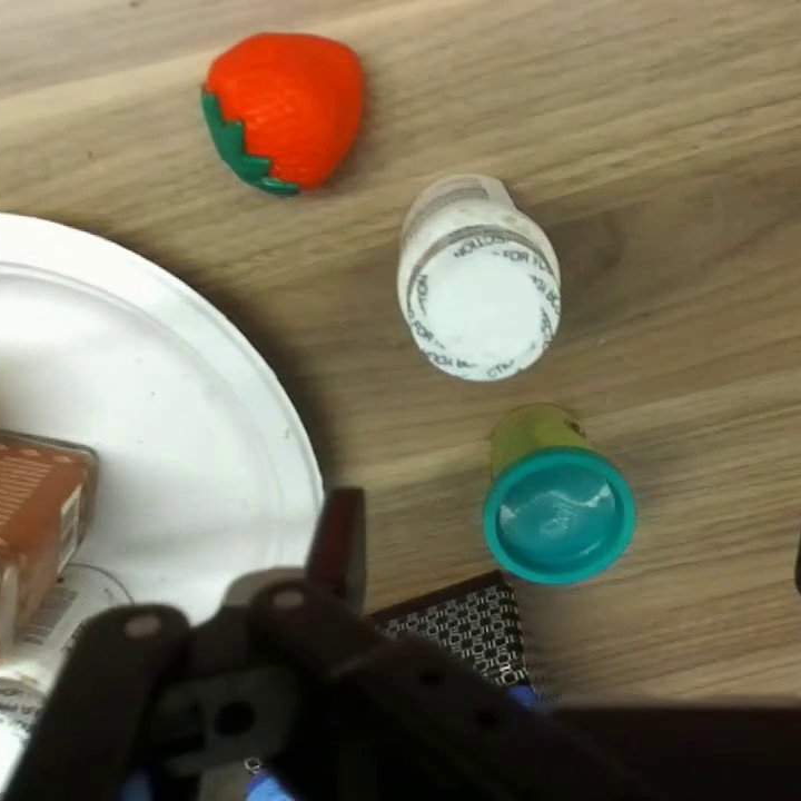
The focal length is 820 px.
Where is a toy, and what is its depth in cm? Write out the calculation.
Location: (296, 106)
Edges: (204, 115), (362, 115)
Size in the image = 362 - 204 = 158 px
Physical size ~ 4.6 cm
Distance = focal length * physical size / size in the image = 820 * 4.6 / 158 = 23.9 cm
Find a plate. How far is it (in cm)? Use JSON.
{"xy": [167, 406], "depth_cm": 30.9}
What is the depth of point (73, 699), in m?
0.093
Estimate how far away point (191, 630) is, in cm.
11.0
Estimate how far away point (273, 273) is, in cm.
29.1
